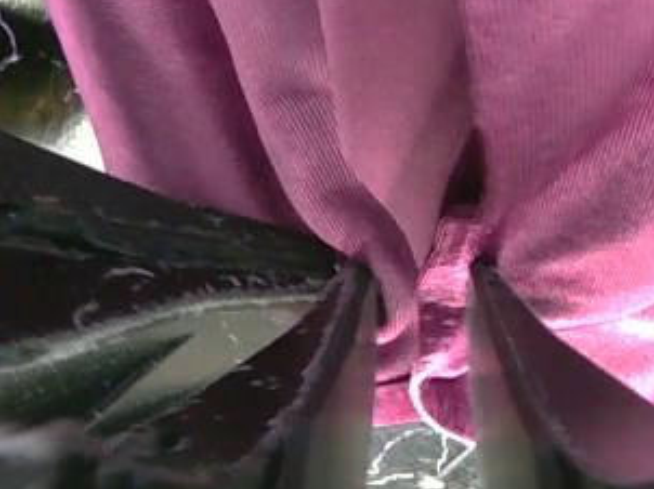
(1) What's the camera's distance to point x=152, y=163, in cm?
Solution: It's 14.0 cm away.
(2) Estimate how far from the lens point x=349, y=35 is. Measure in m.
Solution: 0.105 m from the camera.
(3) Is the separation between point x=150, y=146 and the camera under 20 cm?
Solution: yep
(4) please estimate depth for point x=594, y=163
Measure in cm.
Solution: Roughly 10.5 cm.
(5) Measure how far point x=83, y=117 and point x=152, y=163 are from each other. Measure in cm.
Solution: My estimate is 2.3 cm.
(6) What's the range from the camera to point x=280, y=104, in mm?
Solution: The depth is 119 mm.
